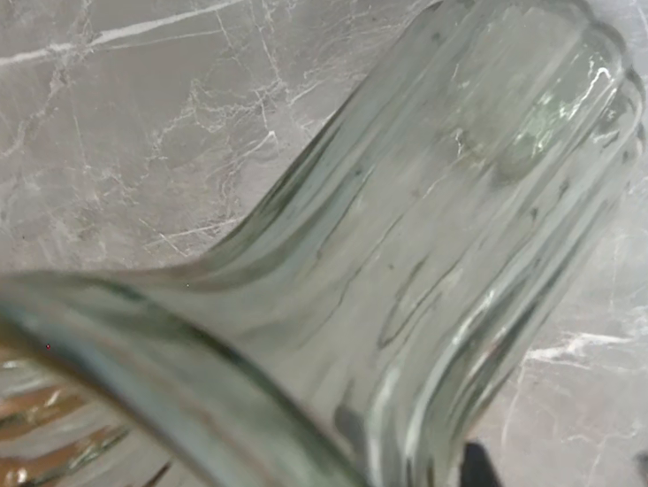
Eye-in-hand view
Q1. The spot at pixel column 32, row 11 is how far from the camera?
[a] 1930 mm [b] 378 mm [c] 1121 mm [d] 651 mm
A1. b

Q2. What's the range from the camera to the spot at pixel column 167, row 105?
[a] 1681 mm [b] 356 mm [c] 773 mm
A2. b

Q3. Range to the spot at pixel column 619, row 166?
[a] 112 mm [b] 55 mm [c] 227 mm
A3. c

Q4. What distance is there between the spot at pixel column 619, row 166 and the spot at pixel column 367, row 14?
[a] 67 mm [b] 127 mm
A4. b

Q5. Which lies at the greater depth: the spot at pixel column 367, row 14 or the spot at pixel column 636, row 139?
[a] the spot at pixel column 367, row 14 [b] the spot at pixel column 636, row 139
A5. a

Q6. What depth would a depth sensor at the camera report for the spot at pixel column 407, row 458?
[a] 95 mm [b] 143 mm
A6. a

